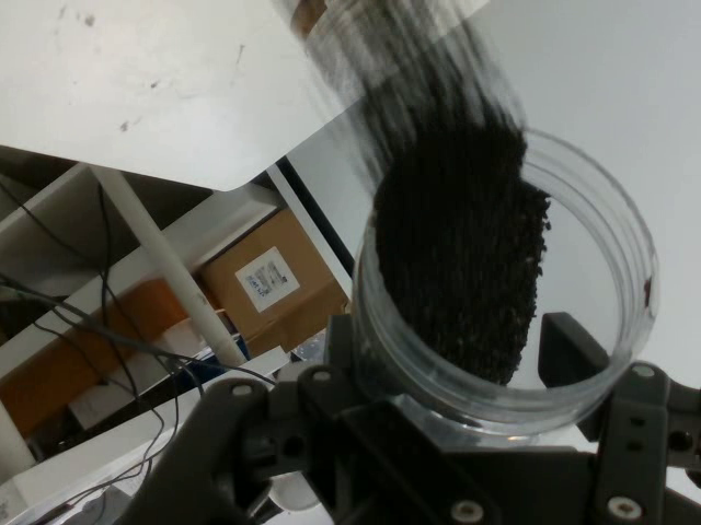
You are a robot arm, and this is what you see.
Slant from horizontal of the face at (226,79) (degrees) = 0
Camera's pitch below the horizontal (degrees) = 8
